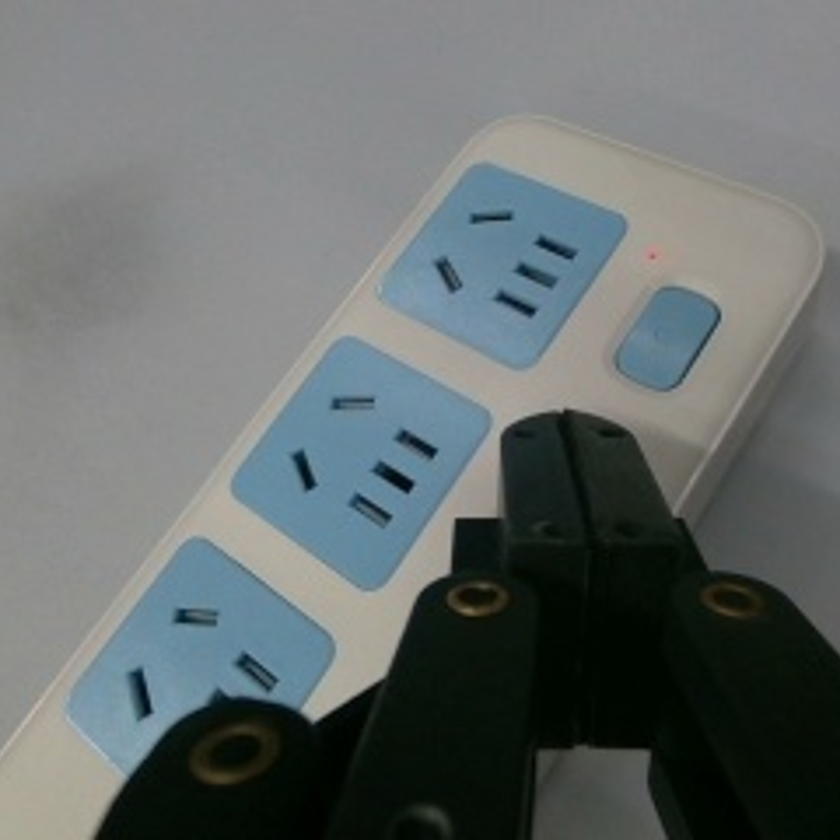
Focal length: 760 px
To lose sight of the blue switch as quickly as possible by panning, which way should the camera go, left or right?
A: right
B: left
B
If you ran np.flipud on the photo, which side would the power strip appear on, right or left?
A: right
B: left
A
